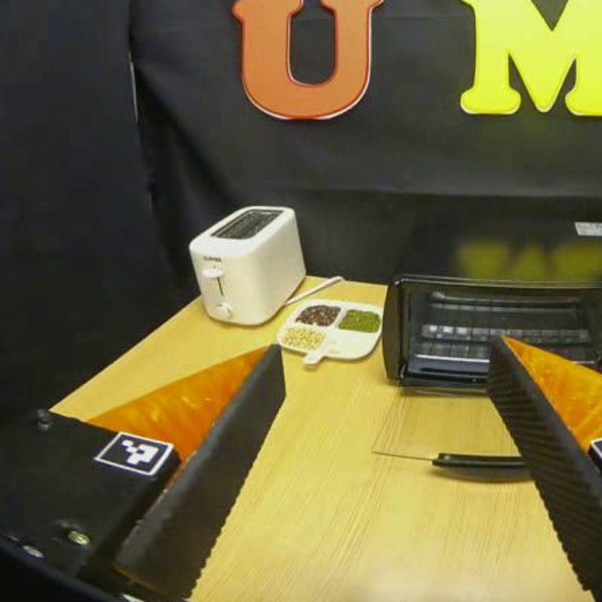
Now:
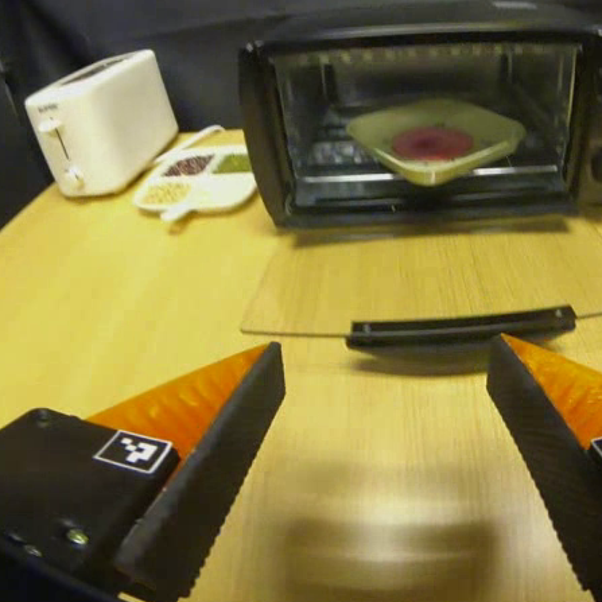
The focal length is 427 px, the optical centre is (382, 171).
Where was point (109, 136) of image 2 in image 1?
[259, 286]
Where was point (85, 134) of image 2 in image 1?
[240, 282]
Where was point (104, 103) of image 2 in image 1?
[258, 260]
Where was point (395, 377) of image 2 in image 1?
[459, 482]
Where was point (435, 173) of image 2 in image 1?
hidden
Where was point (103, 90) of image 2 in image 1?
[258, 251]
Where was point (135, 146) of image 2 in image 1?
[276, 291]
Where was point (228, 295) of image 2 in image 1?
[350, 427]
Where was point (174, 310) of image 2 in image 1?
[310, 432]
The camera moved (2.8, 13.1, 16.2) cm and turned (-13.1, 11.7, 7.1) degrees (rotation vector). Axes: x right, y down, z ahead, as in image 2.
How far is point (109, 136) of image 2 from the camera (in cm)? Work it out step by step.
Same point in image 1: (259, 286)
Lens distortion: too large to triangulate
Depth ≈ 41.9 cm
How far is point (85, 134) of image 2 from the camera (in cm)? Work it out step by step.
Same point in image 1: (240, 282)
Lens distortion: too large to triangulate
Depth ≈ 39.2 cm
